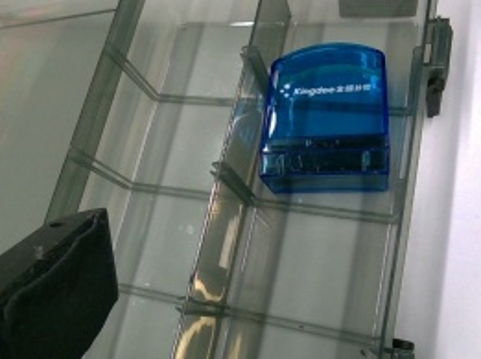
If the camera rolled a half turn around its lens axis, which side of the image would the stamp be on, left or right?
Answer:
left
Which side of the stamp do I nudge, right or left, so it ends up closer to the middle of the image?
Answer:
right
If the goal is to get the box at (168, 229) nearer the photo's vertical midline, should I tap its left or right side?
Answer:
left
